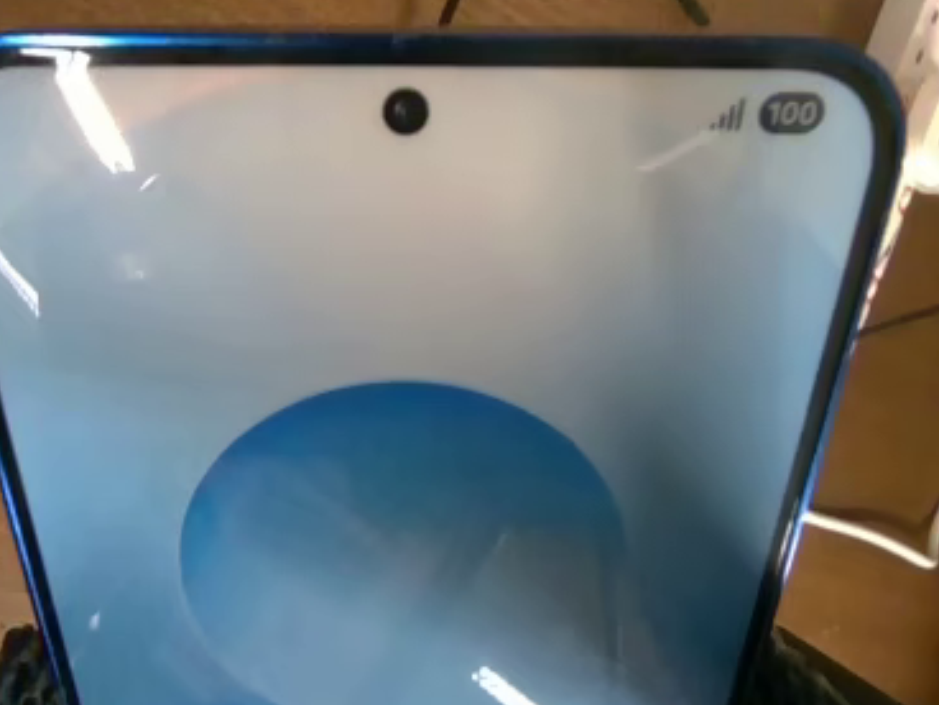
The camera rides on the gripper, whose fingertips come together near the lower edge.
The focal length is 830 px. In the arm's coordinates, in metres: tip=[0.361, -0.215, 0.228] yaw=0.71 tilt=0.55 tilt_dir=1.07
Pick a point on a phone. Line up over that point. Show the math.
Phone: at (406, 292)
Spot straight below the gripper: (404, 675)
Error right in the picture: about -0.006 m
Error up in the picture: about 0.046 m
Picture right, in the arm's axes = (cos(yaw), sin(yaw)) = (cos(0.71), sin(0.71)) = (0.758, 0.652)
Picture up, in the arm's axes = (-sin(yaw), cos(yaw)) = (-0.652, 0.758)
Move = error right * picture right + error up * picture up = -0.006 * (0.758, 0.652) + 0.046 * (-0.652, 0.758) = (-0.035, 0.031) m
Target = tip + move = (0.361, -0.215) + (-0.035, 0.031) = (0.326, -0.184) m
Length of the move = sqrt((-0.035)^2 + 0.031^2) = 0.047 m
Already lined up (within 0.02 m)? 0.047 >= 0.02, so no
